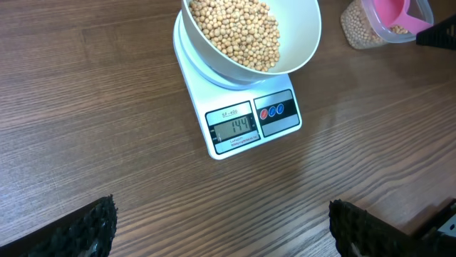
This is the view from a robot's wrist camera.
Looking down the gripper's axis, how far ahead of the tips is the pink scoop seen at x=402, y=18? ~32.9 cm
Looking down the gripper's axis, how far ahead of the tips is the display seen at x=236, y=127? ~20.3 cm
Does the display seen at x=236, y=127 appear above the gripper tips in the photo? yep
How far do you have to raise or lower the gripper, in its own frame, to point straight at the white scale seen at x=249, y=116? 5.0 cm down
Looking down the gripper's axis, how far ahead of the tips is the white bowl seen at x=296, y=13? ~26.4 cm
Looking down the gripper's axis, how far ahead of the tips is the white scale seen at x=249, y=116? ~21.7 cm
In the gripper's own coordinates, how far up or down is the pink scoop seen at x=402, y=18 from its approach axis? 6.9 cm up
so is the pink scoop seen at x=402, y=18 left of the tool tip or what nope
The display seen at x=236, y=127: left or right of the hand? right
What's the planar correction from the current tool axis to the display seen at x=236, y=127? 1.0 cm right, then 5.9 cm down
